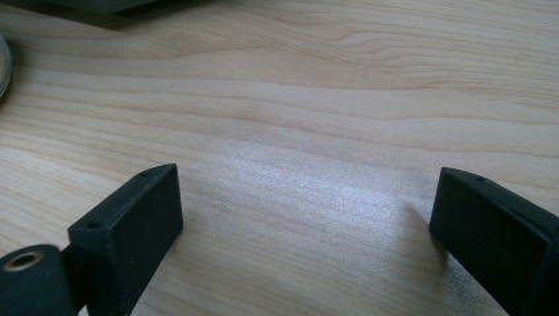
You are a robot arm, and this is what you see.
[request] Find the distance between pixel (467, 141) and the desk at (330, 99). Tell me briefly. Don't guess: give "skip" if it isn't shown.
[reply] Somewhere around 5 centimeters.
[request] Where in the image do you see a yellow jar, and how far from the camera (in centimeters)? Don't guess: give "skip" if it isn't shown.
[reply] skip
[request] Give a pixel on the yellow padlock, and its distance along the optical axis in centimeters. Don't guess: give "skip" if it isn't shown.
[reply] skip
